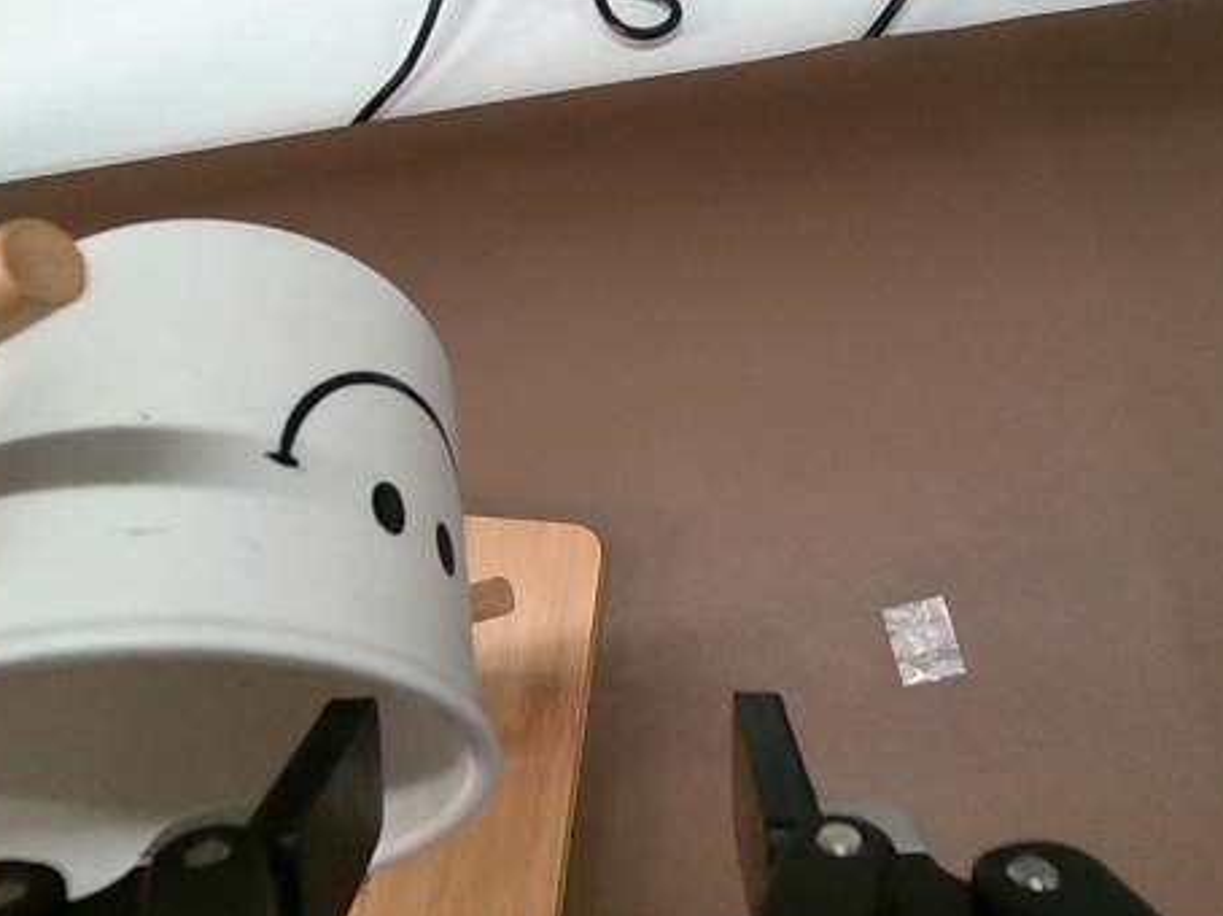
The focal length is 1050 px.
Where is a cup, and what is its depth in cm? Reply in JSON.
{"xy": [184, 529], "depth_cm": 13.5}
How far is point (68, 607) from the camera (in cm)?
12.5
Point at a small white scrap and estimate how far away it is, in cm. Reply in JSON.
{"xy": [919, 626], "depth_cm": 39.4}
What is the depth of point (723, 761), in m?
0.386
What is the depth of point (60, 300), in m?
0.107
